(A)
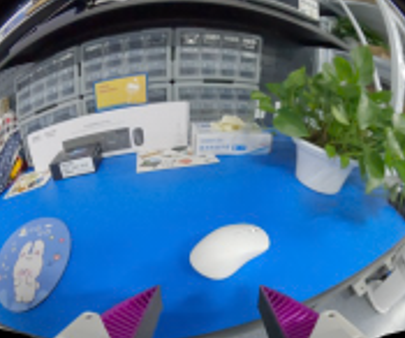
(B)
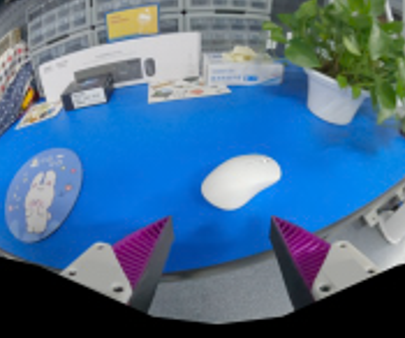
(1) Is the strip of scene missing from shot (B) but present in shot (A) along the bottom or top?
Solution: Top.
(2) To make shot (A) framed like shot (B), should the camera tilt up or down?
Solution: Down.
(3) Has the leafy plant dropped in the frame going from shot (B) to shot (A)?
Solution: Yes.
